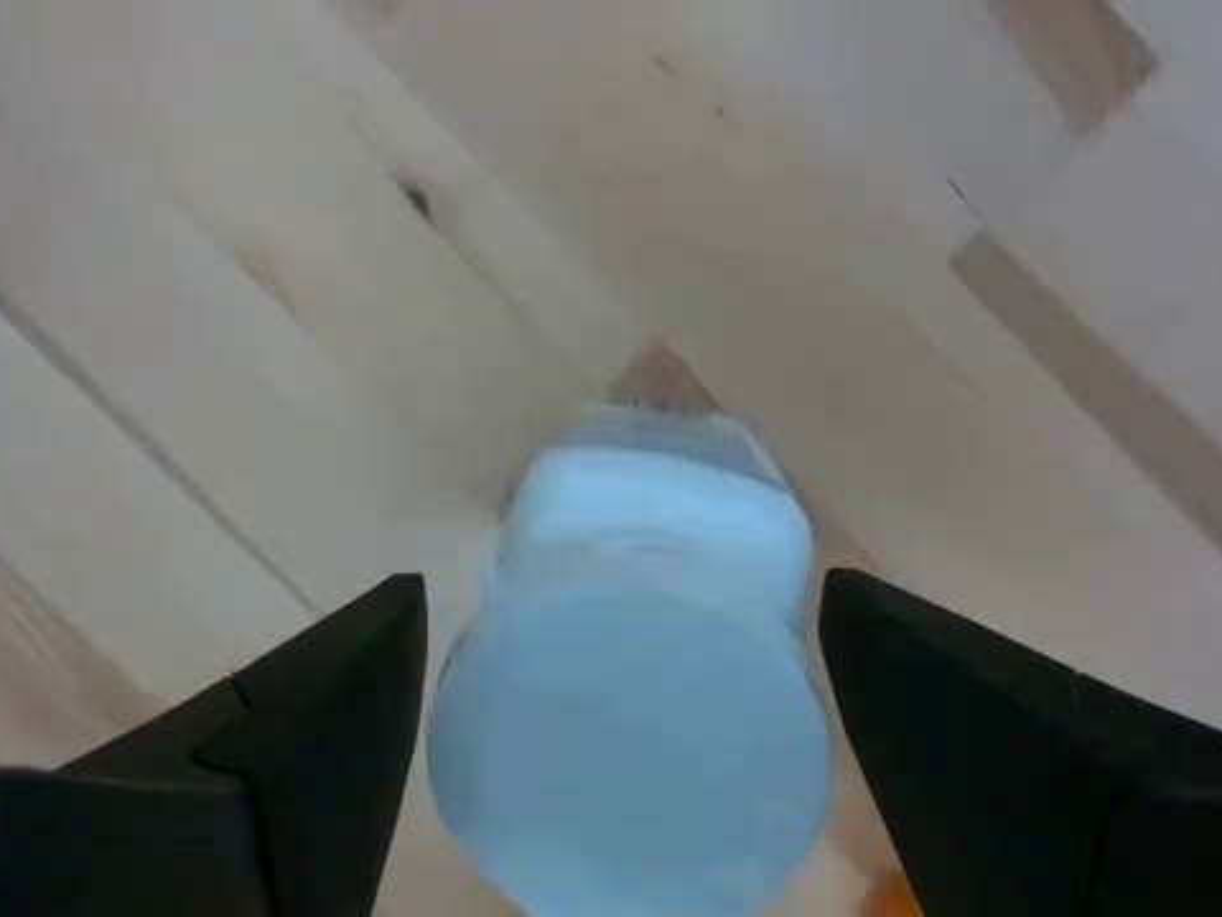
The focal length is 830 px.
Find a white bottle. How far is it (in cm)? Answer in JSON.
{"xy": [627, 739], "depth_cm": 7.6}
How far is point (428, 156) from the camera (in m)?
0.150
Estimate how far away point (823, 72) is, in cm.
13.7
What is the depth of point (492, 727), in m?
0.078
